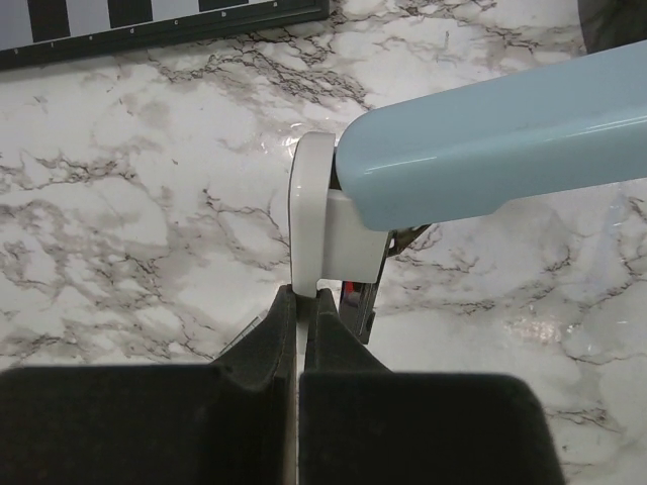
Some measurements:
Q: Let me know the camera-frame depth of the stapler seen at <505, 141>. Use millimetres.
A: 82 millimeters, roughly.
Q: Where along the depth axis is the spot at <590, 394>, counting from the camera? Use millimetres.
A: Close to 243 millimeters.
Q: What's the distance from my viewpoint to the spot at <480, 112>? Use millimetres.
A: Its depth is about 87 millimeters.
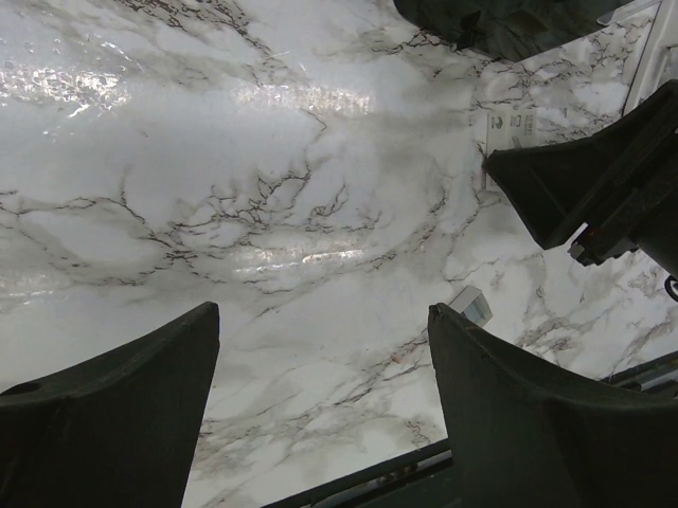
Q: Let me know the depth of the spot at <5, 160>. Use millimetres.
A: 168 millimeters, roughly.
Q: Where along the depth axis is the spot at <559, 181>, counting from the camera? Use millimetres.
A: Close to 242 millimeters.
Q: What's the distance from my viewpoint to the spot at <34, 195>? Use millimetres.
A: Its depth is about 176 millimeters.
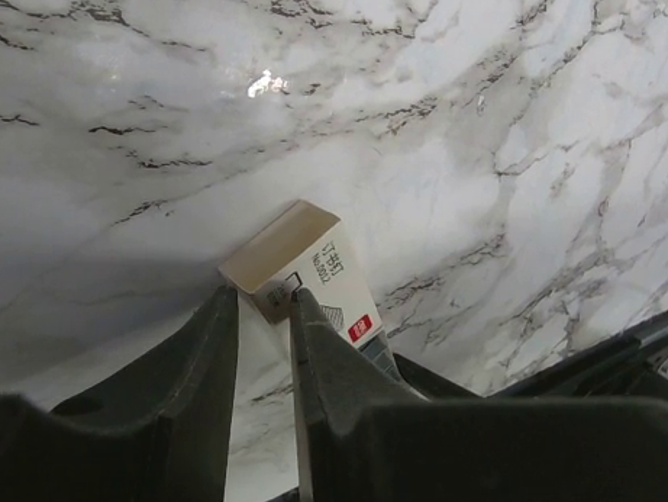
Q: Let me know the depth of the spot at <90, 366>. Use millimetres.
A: 139 millimeters, roughly.
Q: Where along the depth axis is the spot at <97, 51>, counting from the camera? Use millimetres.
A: Close to 100 millimeters.
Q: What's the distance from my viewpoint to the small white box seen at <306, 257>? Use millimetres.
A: Its depth is about 149 millimeters.
